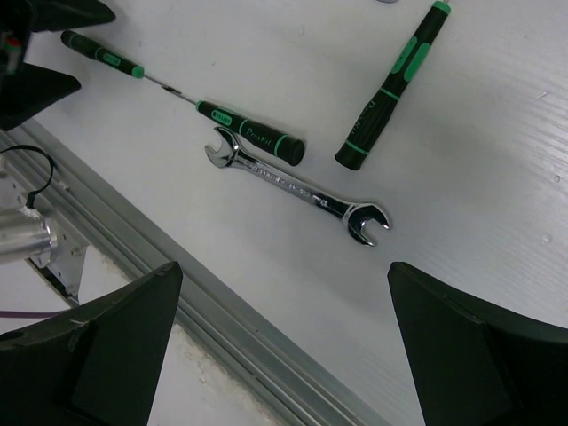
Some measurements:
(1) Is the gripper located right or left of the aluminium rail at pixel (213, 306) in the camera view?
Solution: right
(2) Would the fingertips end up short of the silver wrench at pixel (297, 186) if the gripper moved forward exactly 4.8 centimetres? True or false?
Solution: True
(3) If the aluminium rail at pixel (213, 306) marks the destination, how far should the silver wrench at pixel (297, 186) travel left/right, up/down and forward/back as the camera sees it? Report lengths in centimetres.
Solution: left by 7.8, down by 10.7 and forward by 8.6
